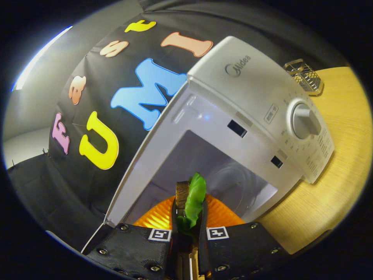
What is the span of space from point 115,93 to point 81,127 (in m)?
0.336

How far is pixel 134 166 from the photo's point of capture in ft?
0.387

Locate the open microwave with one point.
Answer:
(247, 116)

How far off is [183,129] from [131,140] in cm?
52.7

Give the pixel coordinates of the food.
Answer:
[193,198]

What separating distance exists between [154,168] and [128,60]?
0.738 m

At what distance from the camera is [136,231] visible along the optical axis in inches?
2.14

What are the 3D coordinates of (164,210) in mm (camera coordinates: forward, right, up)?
(95, -20, -71)

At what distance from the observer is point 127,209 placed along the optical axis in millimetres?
133

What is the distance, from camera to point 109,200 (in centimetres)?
61.9

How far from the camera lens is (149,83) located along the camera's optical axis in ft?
1.752

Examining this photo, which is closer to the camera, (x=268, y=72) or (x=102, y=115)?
(x=268, y=72)

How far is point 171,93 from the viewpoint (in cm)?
53.4

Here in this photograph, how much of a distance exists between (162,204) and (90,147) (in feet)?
2.391

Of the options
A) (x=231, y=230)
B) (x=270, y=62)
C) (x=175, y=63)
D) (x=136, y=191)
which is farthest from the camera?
(x=175, y=63)

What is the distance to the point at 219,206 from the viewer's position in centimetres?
9.8

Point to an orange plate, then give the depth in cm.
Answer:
[154,218], 8.1 cm

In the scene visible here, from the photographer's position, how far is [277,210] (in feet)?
0.475

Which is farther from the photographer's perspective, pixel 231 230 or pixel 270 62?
pixel 270 62

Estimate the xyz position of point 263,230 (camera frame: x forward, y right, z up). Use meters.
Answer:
(0.048, 0.048, -0.064)
